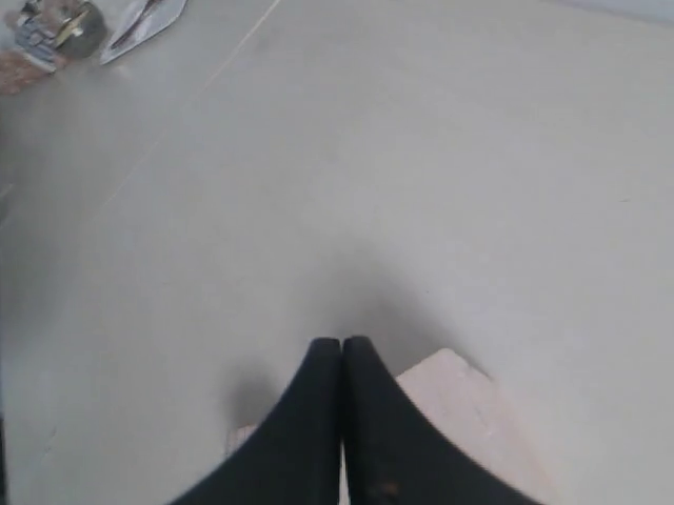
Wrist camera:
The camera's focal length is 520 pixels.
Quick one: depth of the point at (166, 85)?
862 millimetres.
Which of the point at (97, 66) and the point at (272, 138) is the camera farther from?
The point at (97, 66).
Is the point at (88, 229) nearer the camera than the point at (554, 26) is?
No.
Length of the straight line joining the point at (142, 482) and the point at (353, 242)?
283 millimetres.
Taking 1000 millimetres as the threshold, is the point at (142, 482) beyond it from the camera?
No.
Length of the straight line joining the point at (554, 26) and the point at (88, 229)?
666 millimetres.
